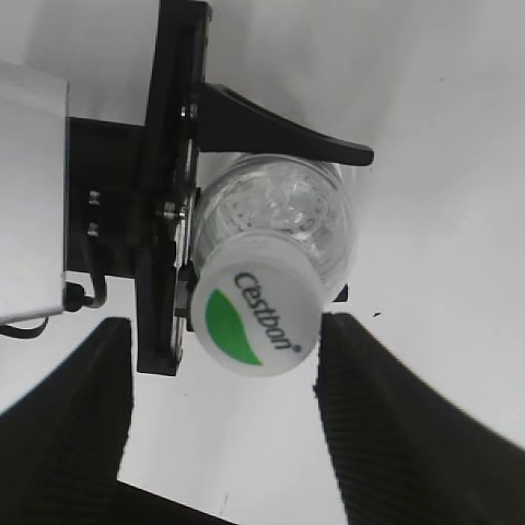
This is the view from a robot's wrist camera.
<question>What forward advance puts the fingertips level with the white cap? (in m) Tell me briefly.</question>
<answer>About 0.006 m.</answer>
<question>Determine the vertical component, in the gripper camera image, of the bottle's offset from the gripper's pointing line. (in m) Tell me briefly.</question>
<answer>Just 0.019 m up.</answer>
<question>distance from camera to the bottle? (in m) Tell me briefly.</question>
<answer>It's 0.123 m away.</answer>
